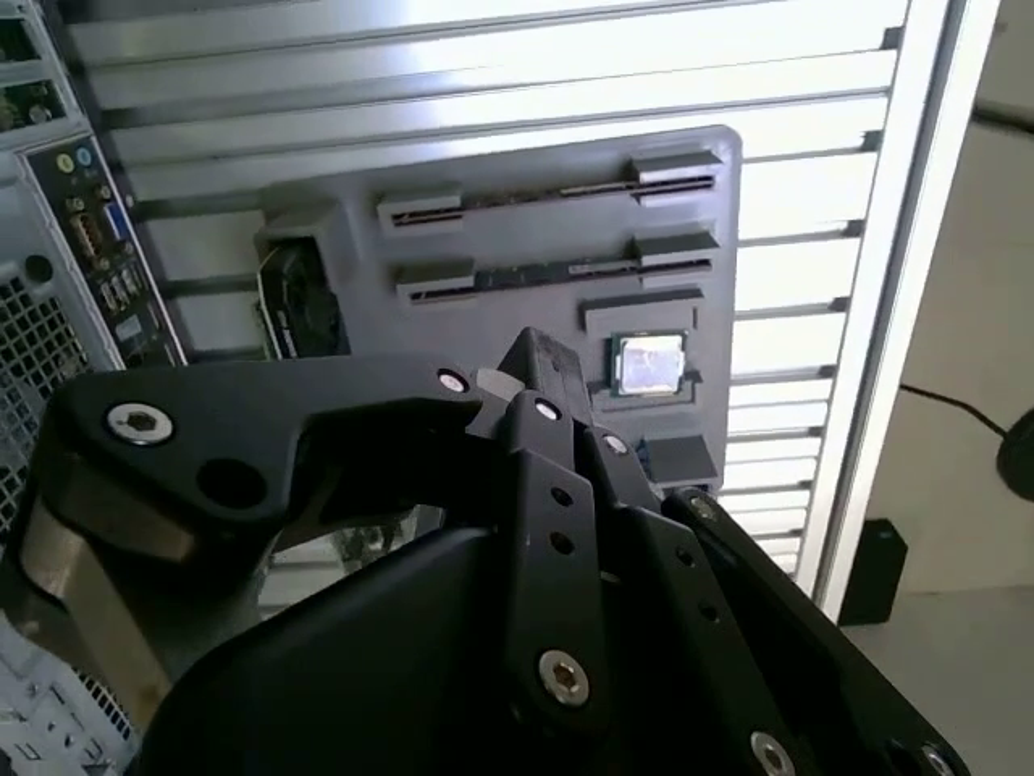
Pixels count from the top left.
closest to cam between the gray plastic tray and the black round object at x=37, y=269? the black round object
